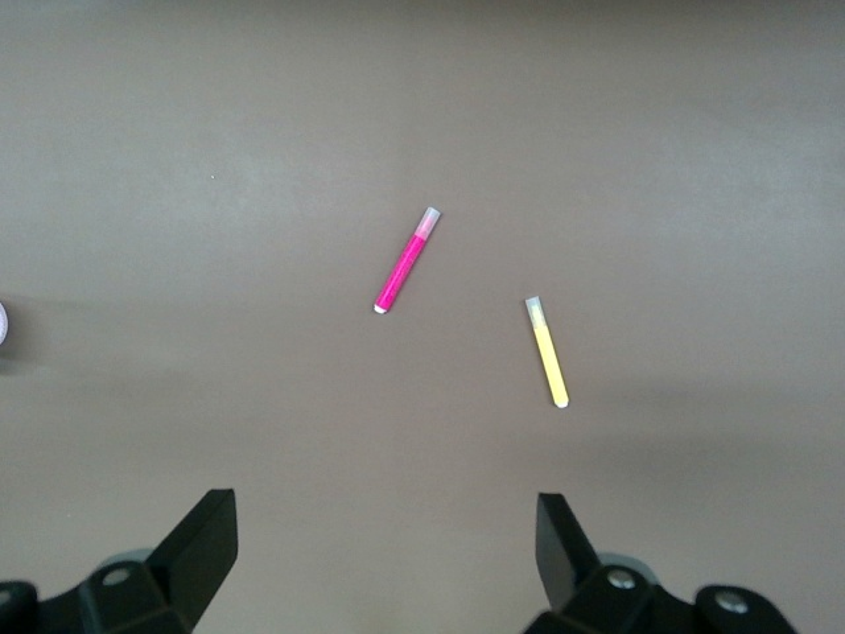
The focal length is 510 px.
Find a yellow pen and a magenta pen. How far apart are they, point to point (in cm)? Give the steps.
Yellow pen: at (535, 309), depth ≈ 57.9 cm
Magenta pen: at (415, 245), depth ≈ 57.8 cm
Gap across the image ≈ 15.4 cm
Depth gap = 57.9 − 57.8 = 0.1 cm
Total distance = √(gap across the image² + depth gap²) = √(15.4² + 0.1²) = 15.4 cm
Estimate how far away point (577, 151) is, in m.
0.566
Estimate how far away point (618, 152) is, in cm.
56.3
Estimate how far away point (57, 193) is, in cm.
60.1
